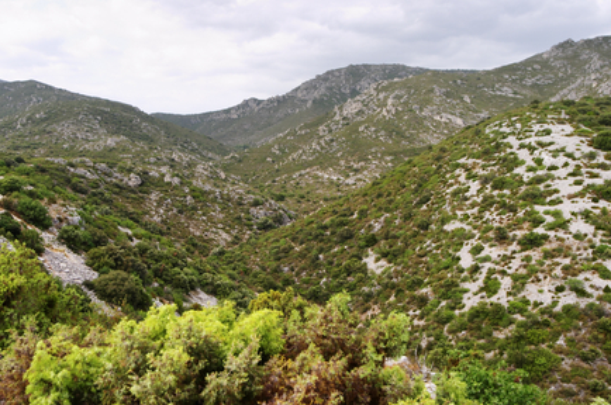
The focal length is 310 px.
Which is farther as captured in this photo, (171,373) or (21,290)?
(21,290)

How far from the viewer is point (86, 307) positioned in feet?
58.5

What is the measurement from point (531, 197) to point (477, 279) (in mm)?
12257

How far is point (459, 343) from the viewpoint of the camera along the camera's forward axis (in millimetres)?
25132

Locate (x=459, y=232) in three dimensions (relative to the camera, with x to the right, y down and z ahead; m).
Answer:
(16.70, 3.38, 36.76)

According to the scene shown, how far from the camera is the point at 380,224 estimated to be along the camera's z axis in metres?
47.6

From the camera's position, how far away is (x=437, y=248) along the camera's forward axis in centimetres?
3709

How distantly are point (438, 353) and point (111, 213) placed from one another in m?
48.9

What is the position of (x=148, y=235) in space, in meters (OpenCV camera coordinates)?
(-23.52, 4.95, 43.12)

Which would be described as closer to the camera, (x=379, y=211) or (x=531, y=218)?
(x=531, y=218)

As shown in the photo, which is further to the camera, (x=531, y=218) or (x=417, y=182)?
(x=417, y=182)

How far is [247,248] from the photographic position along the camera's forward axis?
59.1 meters

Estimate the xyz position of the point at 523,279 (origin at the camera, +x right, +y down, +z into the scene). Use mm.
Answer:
(17682, 6379, 28140)

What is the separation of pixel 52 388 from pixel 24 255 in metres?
7.58

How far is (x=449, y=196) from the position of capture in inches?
1706

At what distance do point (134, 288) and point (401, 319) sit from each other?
22031 mm

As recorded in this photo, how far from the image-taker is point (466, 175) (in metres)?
45.5

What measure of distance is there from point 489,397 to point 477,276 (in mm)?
18564

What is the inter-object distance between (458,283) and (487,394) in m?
17.9

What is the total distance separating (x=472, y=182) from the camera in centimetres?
4368

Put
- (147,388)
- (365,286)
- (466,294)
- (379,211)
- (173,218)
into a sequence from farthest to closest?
(173,218) → (379,211) → (365,286) → (466,294) → (147,388)

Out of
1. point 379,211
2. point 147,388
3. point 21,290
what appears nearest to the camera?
point 147,388

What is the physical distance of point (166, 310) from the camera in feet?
28.4
